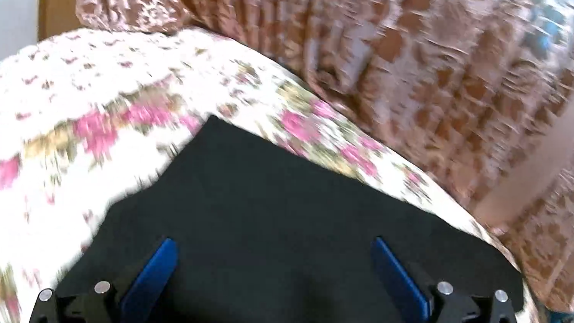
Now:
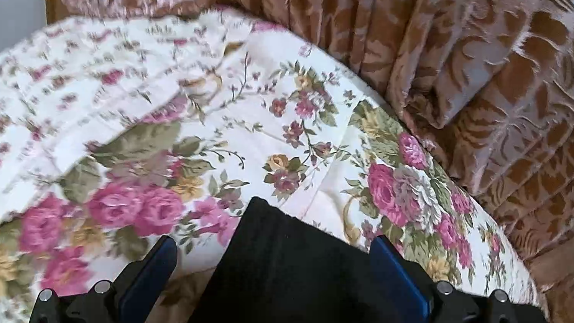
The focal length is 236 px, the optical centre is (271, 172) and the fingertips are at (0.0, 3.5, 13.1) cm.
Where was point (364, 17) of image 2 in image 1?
[281, 26]
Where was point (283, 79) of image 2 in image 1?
[230, 68]
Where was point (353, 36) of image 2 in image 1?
[277, 40]
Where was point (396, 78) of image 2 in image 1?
[305, 63]
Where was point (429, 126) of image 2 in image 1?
[337, 93]
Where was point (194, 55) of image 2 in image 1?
[176, 56]
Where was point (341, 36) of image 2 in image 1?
[268, 41]
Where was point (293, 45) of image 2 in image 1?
[239, 49]
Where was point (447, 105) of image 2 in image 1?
[343, 74]
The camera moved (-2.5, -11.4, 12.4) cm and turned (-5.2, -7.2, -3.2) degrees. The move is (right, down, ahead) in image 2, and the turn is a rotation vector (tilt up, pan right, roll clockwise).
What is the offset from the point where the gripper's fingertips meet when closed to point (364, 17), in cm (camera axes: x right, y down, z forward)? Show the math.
Same point in image 1: (281, 26)
Lens distortion: too large to triangulate
Estimated depth ≈ 20.0 cm
Right of the camera ≈ 10.0 cm
Down from the camera ≈ -16.7 cm
Offset = (right, down, depth) - fingertips = (10.0, -16.7, 20.0) - (0.0, 3.5, 13.1) = (10.0, -20.2, 6.9) cm
Between the fingers? no
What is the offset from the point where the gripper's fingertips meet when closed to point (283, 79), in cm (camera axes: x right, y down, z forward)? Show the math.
Same point in image 1: (230, 68)
Lens distortion: too large to triangulate
Estimated depth ≈ 22.5 cm
Right of the camera ≈ 1.3 cm
Down from the camera ≈ -9.3 cm
Offset = (right, down, depth) - fingertips = (1.3, -9.3, 22.5) - (0.0, 3.5, 13.1) = (1.3, -12.8, 9.4) cm
Between the fingers? no
